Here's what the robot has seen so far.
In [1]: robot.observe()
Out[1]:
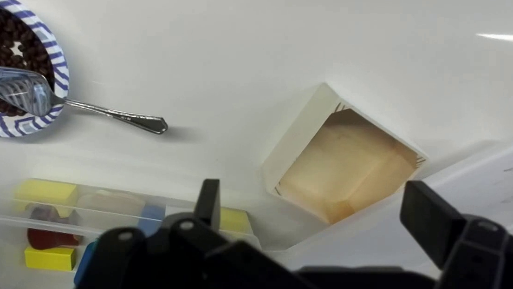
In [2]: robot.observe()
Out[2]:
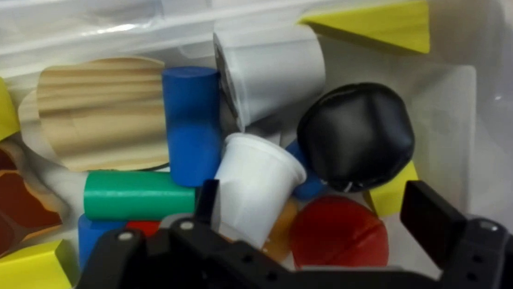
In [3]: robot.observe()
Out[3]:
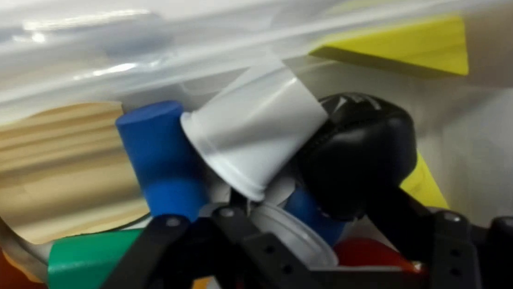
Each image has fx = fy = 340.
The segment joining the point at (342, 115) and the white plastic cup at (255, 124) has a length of 0.037m.
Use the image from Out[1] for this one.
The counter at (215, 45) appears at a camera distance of 0.369m.
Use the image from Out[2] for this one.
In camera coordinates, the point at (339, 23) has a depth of 0.168m.
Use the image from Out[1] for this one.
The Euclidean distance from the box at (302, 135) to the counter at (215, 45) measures 0.137m.
